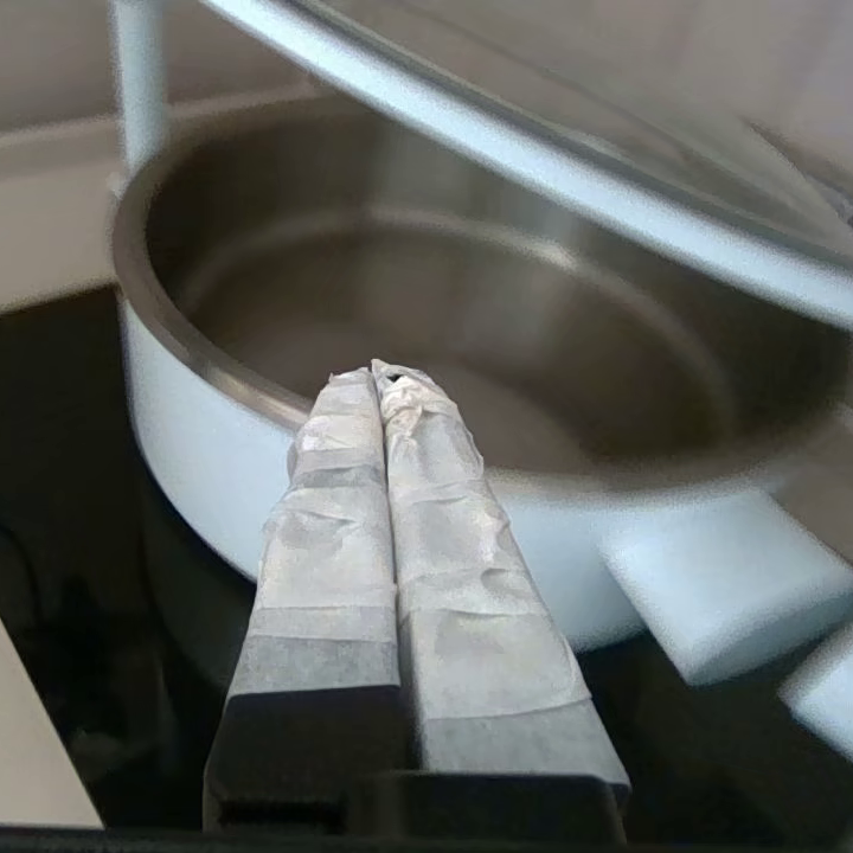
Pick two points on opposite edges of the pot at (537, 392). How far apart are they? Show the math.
True size ≈ 24.0 cm
Edge pixels: (123, 297), (793, 451)
Size in pixels = √((793 − 123)² + (451 − 297)²) = 687 px
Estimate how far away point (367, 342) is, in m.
0.446
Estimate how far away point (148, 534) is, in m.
0.330
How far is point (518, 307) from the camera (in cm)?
44.5
